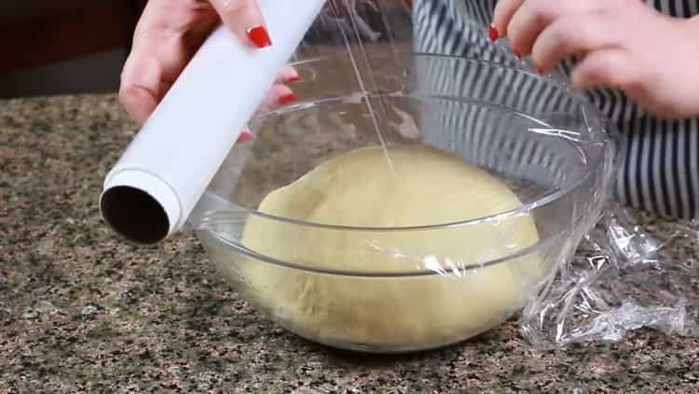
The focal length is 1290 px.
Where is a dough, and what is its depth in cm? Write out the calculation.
Location: (389, 250)
Edge pixels: (240, 264), (537, 239)
Size in pixels = √((537 − 240)² + (264 − 239)²) = 298 px
Real size ≈ 18.6 cm
Distance from the camera = focal length × real size ÷ size in pixels = 1290 × 18.6 ÷ 298 = 80.5 cm
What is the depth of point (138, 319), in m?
0.901
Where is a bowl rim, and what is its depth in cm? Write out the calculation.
Location: (457, 223)
Edge pixels: (236, 204), (610, 139)
Size in pixels = √((610 − 236)² + (204 − 139)²) = 380 px
Real size ≈ 23.9 cm
Distance from the camera = focal length × real size ÷ size in pixels = 1290 × 23.9 ÷ 380 = 81.1 cm
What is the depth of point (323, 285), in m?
0.795
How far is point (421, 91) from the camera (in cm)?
102.7
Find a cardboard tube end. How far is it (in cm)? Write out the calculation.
Location: (140, 207)
Edge pixels: (105, 187), (176, 229)
Size in pixels = √((176 − 105)² + (229 − 187)²) = 82 px
Real size ≈ 4.5 cm
Distance from the camera = focal length × real size ÷ size in pixels = 1290 × 4.5 ÷ 82 = 70.8 cm
